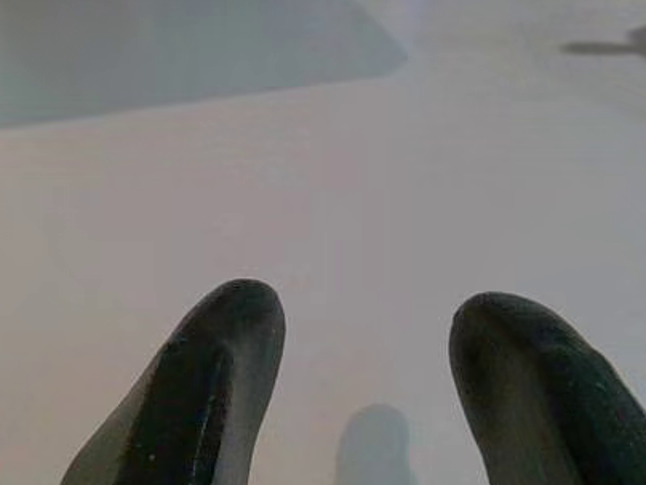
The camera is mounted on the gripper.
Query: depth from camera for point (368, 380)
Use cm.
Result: 17.3
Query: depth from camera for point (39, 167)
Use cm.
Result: 28.7
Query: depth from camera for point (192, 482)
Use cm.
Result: 6.0
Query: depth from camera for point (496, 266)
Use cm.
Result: 20.9
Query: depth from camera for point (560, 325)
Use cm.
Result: 8.5
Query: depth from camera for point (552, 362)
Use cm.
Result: 7.5
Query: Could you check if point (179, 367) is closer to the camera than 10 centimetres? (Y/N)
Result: Y
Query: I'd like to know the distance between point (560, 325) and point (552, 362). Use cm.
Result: 1.2
